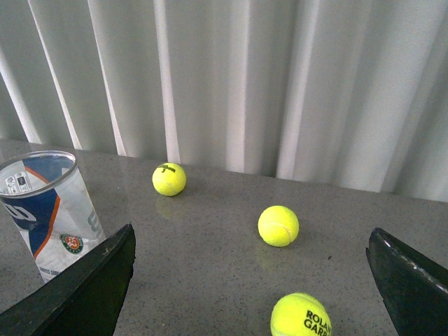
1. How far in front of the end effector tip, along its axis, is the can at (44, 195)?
14.1 cm in the pointing direction.
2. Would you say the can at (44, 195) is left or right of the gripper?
Left, judging by the image.
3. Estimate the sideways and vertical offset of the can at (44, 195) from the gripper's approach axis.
You'd move 18.1 cm left and 8.3 cm down.
